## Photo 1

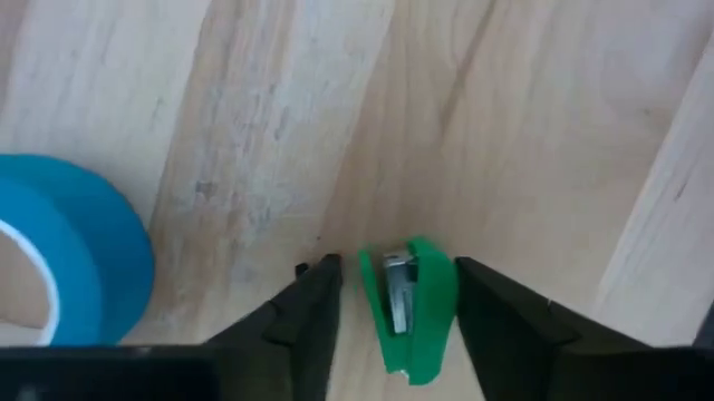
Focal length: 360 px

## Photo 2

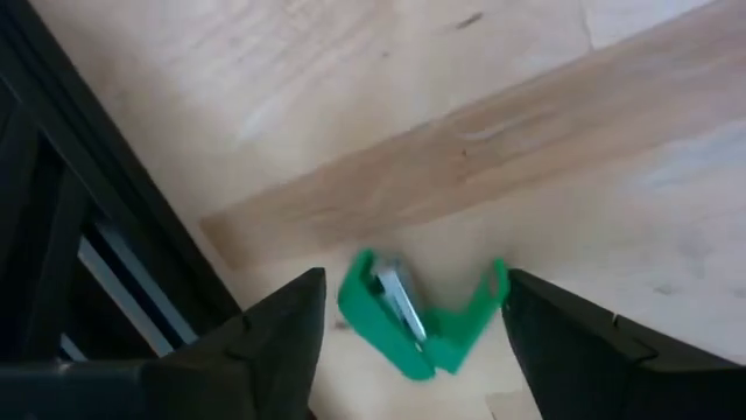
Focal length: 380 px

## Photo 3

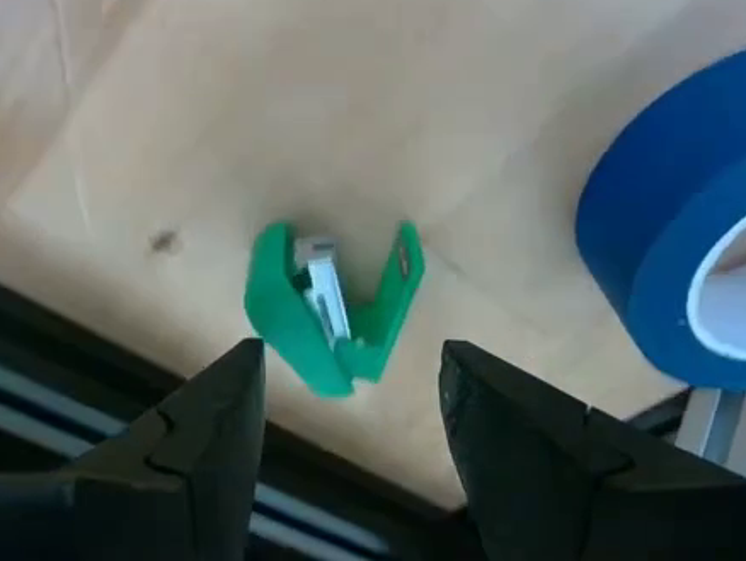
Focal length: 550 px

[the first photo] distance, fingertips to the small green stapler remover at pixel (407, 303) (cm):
2
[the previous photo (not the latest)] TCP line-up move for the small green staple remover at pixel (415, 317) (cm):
0 to the right; 1 down
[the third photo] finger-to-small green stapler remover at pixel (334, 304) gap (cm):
1
